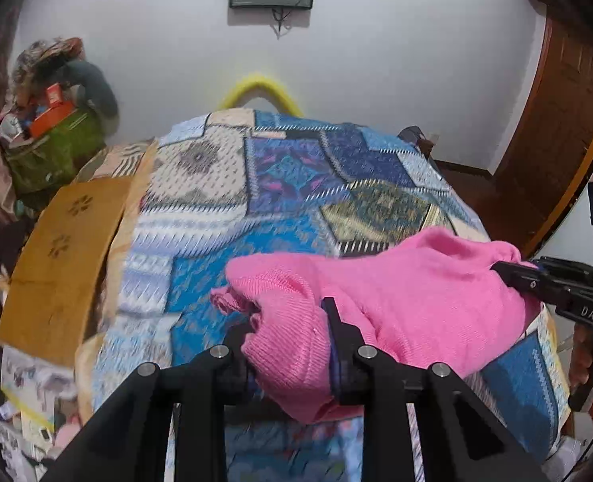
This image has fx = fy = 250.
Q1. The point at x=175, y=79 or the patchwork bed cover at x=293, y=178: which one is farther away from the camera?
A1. The point at x=175, y=79.

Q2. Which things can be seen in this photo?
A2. A pink garment or cloth, black grippers, a patchwork cover, a flattened cardboard piece, a yellow curved object, a brown door and a pile of assorted items.

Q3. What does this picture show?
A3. Black grippers hold a pink piece of clothing or fabric above a surface covered with a blue patchwork cloth in a cluttered room.

